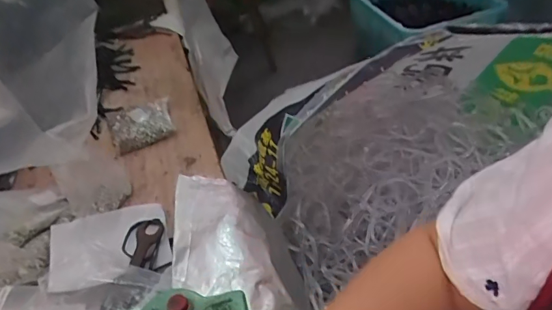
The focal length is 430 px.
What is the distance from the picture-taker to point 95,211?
0.69 m

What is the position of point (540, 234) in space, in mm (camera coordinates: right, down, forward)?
(158, 47, 255)

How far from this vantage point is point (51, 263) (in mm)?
597

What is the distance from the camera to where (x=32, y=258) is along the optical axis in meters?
0.61

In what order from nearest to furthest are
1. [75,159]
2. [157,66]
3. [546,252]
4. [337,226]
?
1. [546,252]
2. [75,159]
3. [337,226]
4. [157,66]

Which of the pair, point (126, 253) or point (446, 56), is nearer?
point (126, 253)

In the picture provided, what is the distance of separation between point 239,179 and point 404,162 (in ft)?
1.23

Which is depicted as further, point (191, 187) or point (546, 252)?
point (191, 187)

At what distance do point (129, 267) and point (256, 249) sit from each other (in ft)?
0.56

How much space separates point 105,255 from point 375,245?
50.8 cm

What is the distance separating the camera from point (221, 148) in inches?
87.02

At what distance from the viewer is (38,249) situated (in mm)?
624

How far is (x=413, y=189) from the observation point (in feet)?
2.76

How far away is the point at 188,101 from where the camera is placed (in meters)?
1.12

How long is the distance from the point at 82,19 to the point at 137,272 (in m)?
0.38

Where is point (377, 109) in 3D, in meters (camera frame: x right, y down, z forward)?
(0.252, -0.114, 1.062)

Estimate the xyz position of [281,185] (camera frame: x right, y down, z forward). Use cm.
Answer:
(1.0, 5.7, 78.5)

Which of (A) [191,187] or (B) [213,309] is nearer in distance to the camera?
(B) [213,309]

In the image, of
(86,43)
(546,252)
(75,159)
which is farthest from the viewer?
(86,43)

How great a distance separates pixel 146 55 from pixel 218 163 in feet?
1.92

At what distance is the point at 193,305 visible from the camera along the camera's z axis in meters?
0.44

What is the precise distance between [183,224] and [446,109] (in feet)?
2.76

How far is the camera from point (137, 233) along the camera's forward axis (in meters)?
0.62
